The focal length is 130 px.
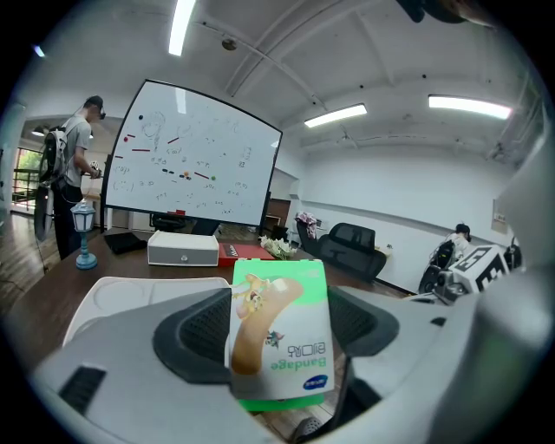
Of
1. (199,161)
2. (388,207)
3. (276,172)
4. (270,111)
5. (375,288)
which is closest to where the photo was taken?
(375,288)

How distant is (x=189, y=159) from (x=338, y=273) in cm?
115.1

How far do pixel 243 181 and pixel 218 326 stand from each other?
1013mm

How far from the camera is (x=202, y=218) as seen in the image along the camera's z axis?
2.792 feet

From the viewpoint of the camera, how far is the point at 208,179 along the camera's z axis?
82.3cm

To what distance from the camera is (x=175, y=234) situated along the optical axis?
0.438 metres

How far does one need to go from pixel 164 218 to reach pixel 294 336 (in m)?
2.146

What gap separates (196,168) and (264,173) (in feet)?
1.715

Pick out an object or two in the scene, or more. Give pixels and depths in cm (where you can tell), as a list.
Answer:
- small green bandage package [279,336]: 6.8 cm
- container [120,296]

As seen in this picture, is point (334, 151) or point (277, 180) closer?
point (334, 151)

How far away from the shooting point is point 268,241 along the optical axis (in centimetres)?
72.8

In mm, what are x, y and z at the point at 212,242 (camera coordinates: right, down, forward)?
(-261, 76, 480)

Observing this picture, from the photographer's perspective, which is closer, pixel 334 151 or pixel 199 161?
pixel 199 161

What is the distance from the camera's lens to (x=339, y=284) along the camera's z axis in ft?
1.688

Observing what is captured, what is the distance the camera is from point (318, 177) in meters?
3.501

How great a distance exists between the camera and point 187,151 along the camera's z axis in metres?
0.698

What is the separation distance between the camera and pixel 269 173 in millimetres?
1077

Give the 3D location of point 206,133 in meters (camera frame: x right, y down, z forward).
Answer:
(-0.503, -0.624, 0.735)
